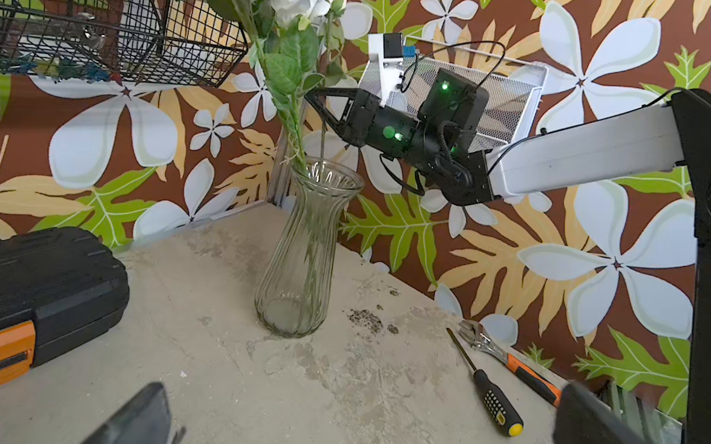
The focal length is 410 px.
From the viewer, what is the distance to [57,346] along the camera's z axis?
16.79 inches

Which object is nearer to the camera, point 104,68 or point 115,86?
point 104,68

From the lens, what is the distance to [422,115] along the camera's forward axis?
512 millimetres

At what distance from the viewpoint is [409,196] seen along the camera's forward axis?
2.654ft

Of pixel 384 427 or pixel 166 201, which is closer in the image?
pixel 384 427

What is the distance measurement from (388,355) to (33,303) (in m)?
0.418

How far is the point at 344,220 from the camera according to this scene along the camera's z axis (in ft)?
2.968

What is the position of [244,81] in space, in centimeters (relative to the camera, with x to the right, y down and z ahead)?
(-20.3, -24.3, 73.0)

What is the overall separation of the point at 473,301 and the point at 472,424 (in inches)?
11.21

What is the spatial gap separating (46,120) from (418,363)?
22.16 inches

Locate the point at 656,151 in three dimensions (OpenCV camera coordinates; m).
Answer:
(0.270, -0.060, 0.355)

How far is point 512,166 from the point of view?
44.7 cm

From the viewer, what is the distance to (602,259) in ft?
2.169

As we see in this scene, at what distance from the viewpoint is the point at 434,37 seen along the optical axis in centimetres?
70.7

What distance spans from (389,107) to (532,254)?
0.381 metres

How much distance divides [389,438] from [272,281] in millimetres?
226

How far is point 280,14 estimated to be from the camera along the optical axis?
1.228ft

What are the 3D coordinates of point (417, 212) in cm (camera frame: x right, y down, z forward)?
(12.5, -2.2, 80.9)

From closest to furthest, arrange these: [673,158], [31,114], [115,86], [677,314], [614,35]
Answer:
[673,158] < [31,114] < [115,86] < [614,35] < [677,314]

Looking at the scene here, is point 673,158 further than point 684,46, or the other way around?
point 684,46

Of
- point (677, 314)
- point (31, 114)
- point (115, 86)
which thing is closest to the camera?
point (31, 114)

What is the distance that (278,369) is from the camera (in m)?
0.518

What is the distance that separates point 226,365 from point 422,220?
44.9 centimetres
